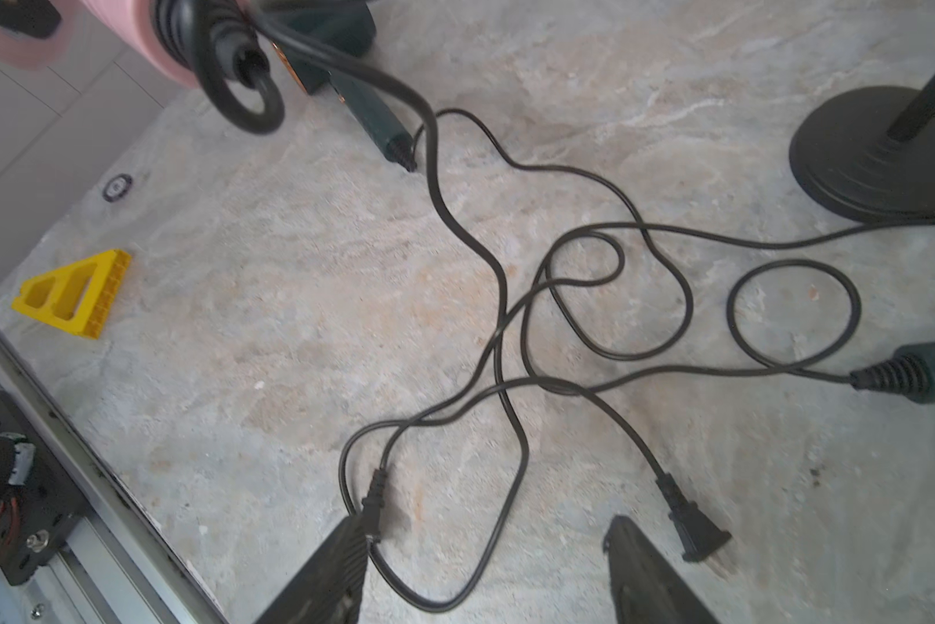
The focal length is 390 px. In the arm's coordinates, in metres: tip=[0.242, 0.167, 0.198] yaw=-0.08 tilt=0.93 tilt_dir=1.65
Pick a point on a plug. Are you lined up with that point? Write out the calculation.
Plug: at (374, 498)
Going straight down, the gripper lands at: (544, 519)
Offset right in the image: about -0.122 m
Offset up in the image: about 0.011 m
Image right, in the arm's axes = (cos(yaw), sin(yaw)) = (cos(-0.08), sin(-0.08)) = (0.997, -0.080)
Image up, in the arm's axes = (-sin(yaw), cos(yaw)) = (0.080, 0.997)
Move = offset right * image right + offset up * image up = -0.122 * (0.997, -0.080) + 0.011 * (0.080, 0.997) = (-0.121, 0.021) m
Target = tip + move = (0.242, 0.167) + (-0.121, 0.021) = (0.121, 0.188) m
Distance to move = sqrt((-0.121)^2 + 0.021^2) = 0.123 m
Lined up (within 0.02 m)? 0.123 >= 0.02, so no
